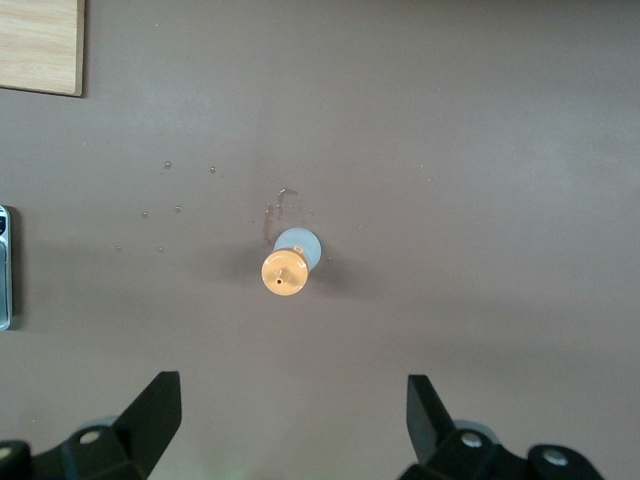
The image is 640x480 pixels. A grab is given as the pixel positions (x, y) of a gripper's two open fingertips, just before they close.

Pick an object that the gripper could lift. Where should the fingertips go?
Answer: [[261, 251], [314, 282]]

